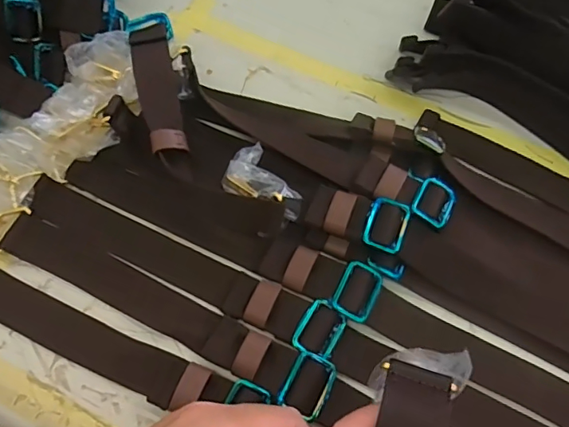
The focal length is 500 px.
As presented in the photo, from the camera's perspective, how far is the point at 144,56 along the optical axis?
452 millimetres

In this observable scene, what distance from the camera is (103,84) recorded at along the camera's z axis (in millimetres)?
460

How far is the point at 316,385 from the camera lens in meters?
0.353

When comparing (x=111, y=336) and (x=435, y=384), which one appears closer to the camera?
(x=435, y=384)

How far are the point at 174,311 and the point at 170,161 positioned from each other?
12.3cm

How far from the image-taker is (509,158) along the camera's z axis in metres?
0.460

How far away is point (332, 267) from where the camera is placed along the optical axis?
395 mm

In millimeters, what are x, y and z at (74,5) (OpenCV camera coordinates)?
(-198, -197, 469)

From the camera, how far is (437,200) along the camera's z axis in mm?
408

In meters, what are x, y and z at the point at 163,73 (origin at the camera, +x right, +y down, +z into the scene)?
(-0.109, -0.127, 0.449)

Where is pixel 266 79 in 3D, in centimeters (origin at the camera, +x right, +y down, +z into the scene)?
(-1.8, -13.4, 49.5)

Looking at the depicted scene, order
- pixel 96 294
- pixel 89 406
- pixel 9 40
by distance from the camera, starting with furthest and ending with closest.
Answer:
pixel 9 40 > pixel 96 294 > pixel 89 406

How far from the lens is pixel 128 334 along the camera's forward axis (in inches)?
15.24

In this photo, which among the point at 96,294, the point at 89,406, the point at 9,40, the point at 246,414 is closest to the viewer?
the point at 246,414

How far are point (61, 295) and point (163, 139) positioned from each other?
0.150 m

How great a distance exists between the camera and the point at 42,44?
457mm

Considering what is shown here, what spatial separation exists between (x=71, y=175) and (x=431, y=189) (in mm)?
312

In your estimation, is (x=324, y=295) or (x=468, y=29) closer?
(x=324, y=295)

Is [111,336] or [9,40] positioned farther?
[9,40]

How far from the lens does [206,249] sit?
41.1cm

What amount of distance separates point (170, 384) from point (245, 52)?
1.085 ft

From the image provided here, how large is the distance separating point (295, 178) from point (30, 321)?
0.238 meters

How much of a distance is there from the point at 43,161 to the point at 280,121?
0.210 meters
